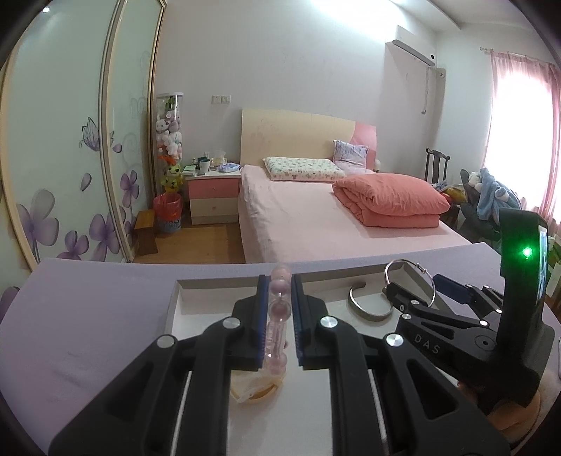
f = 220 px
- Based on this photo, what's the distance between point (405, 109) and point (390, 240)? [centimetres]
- 214.9 cm
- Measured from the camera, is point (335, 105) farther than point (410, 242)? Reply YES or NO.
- YES
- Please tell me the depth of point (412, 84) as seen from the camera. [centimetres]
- 193.1 cm
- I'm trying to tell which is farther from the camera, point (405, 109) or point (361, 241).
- Point (405, 109)
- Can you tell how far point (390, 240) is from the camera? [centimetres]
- 104.5 cm
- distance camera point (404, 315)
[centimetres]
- 11.7 cm
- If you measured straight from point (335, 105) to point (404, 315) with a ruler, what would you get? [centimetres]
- 231.5 cm
